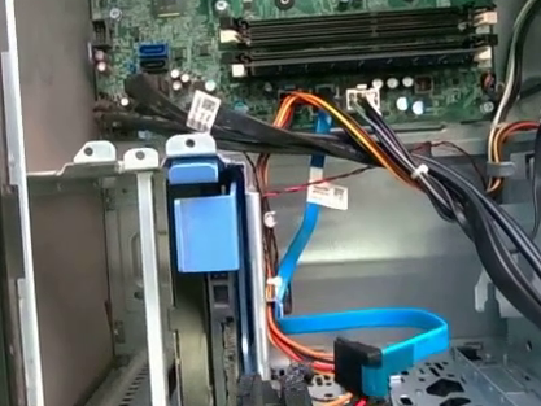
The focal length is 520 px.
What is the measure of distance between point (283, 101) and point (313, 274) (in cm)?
11.9

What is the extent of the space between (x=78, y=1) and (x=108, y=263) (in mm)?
164

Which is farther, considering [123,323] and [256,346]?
[123,323]

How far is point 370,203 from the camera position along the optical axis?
340mm

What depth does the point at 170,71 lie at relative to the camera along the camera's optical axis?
0.312 metres

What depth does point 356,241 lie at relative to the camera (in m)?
0.341

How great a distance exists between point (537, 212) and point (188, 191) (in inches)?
6.81

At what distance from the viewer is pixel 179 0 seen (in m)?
0.312

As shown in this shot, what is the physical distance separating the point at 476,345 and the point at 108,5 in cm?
32.0

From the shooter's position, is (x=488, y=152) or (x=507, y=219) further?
(x=488, y=152)

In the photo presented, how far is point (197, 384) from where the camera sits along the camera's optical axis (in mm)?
187

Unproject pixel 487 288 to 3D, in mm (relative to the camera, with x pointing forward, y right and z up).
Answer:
(282, 115, -46)

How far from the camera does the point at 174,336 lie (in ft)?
0.612

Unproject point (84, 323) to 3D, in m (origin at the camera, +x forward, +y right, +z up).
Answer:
(0.278, -0.102, -0.067)

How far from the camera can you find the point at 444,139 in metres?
0.325

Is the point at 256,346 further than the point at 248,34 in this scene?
No

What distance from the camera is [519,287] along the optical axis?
217 millimetres
